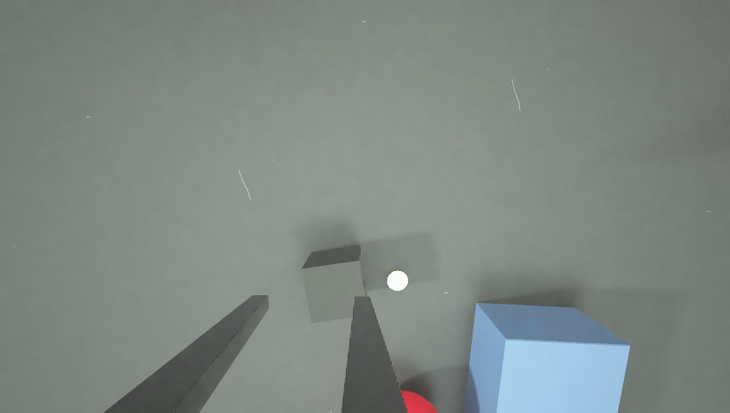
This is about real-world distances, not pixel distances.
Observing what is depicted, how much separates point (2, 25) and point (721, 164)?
61.6 cm

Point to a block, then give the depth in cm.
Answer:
[333,282], 23.0 cm

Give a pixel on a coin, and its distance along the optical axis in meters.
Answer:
(397,280), 0.274 meters

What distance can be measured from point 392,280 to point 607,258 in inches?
7.76

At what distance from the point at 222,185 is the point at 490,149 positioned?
235mm

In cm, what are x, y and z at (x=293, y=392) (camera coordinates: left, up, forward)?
(6.9, -18.0, 29.1)

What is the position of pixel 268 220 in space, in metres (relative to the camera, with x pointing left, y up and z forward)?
(0.086, -0.013, 0.268)

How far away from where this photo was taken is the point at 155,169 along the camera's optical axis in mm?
261

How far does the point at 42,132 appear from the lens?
0.840 feet

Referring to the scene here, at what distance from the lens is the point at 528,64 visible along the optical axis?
251 millimetres

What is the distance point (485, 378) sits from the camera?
0.252 m

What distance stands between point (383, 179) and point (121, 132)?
22.7cm

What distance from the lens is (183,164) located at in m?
0.261

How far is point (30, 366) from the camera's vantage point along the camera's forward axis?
285mm

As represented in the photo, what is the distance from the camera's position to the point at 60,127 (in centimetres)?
25.6

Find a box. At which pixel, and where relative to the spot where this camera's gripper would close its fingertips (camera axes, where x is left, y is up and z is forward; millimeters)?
[543, 361], offset (-151, -80, 115)

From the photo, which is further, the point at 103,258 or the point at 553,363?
the point at 103,258

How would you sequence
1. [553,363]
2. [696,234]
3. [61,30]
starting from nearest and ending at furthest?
[553,363]
[61,30]
[696,234]

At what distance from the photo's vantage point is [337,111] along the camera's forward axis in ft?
0.838
